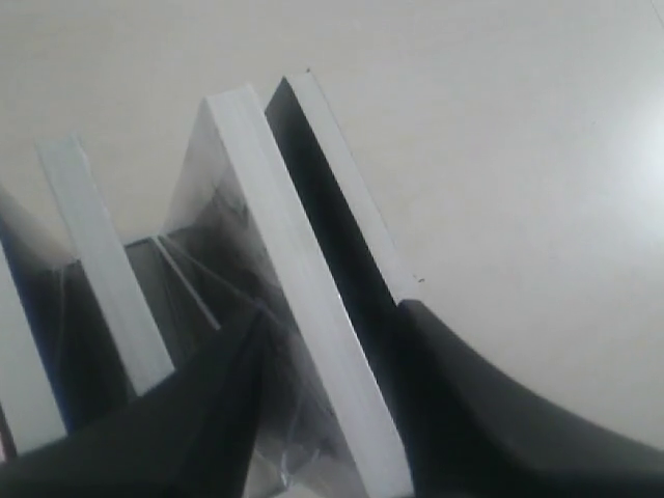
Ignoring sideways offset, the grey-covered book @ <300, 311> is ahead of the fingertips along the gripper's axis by 4.1 centimeters.
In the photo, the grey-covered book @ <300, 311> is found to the left of the gripper.
